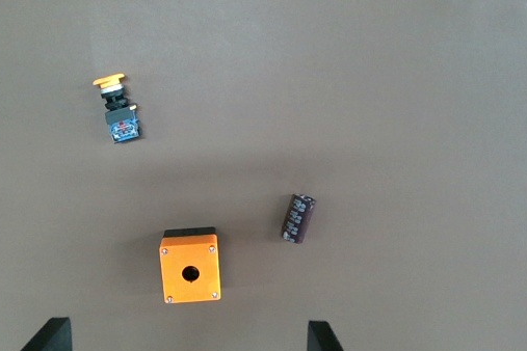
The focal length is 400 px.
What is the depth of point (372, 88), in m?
0.52
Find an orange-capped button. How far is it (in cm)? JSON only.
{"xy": [119, 112], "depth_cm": 48.7}
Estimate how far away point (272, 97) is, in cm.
51.4
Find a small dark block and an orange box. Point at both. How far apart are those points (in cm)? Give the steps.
Small dark block: at (297, 216), depth ~ 53.0 cm
Orange box: at (191, 267), depth ~ 51.5 cm
Gap in the image plane ~ 15.2 cm
Depth gap = 53.0 - 51.5 = 1.5 cm
Straight-line distance = sqrt(gap in the image plane**2 + depth gap**2) = sqrt(15.2**2 + 1.5**2) = 15.3 cm
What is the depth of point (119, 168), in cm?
52.9
